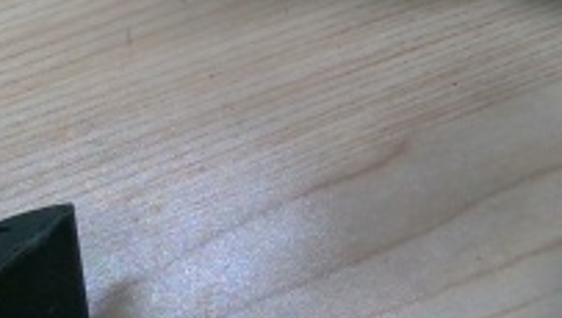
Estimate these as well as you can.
Input: Checking: how far is the surface at (336, 131) from the surface at (269, 247) (centimeters)? Answer in JSON.
Output: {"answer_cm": 3.0}
Input: The surface at (214, 53) — depth (centimeters)? Answer in JSON.
Output: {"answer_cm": 14.0}
Input: From the camera, how far is the surface at (269, 247) (centimeters)? Answer in JSON.
Output: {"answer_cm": 11.4}
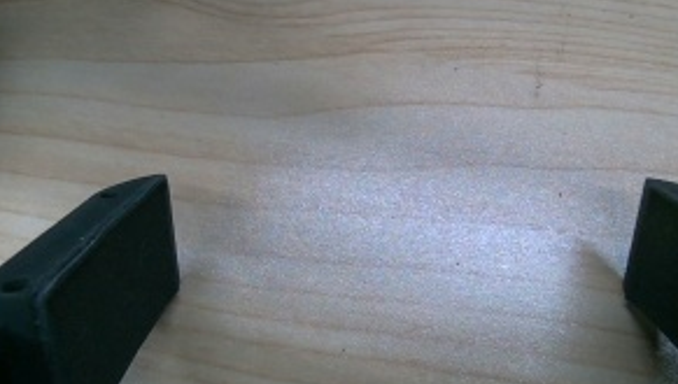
Input: Checking: how far is the surface at (553, 96) from the surface at (336, 5) (centimeters)? Answer in JSON.
Output: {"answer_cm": 3.6}
Input: The surface at (604, 175) — depth (centimeters)? Answer in JSON.
Output: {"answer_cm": 6.6}
Input: From the camera, how far is the surface at (168, 24) (centimeters)? Answer in JSON.
Output: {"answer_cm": 7.8}
